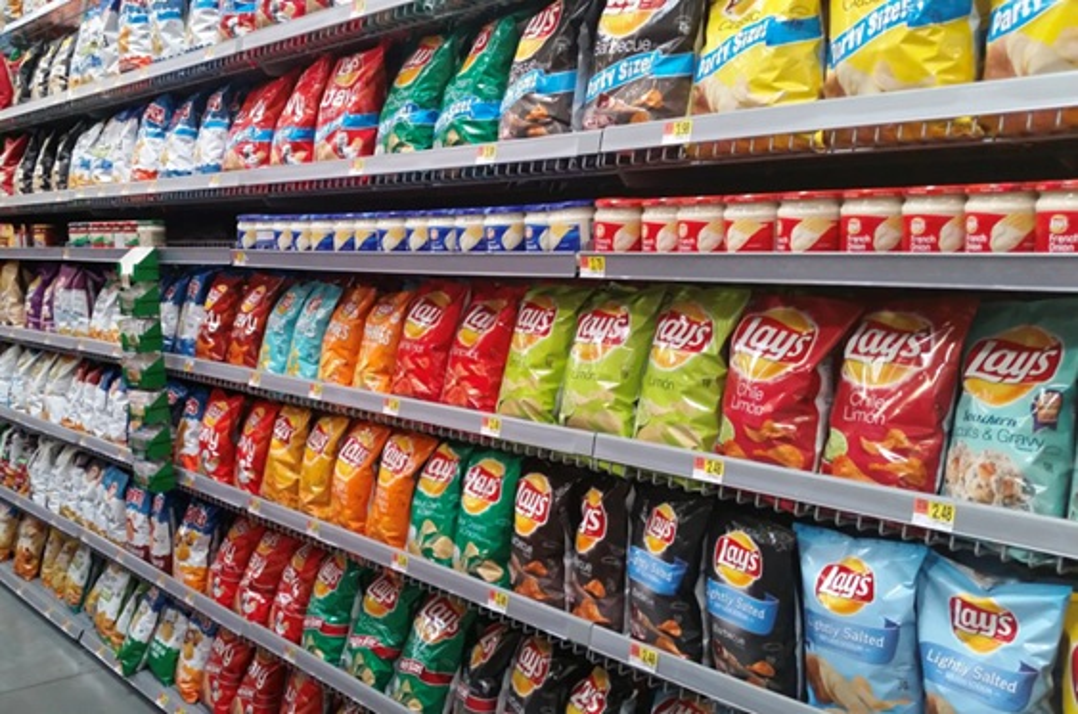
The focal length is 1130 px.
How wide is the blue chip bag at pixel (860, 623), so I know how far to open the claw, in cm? 17.1 cm
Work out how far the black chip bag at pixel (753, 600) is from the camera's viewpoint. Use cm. 188.5 cm
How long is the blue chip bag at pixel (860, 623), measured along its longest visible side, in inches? 10.7 in
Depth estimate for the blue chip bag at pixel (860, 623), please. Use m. 1.740 m
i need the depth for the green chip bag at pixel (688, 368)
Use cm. 197.0 cm
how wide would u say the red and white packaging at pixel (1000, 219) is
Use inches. 3.8 in
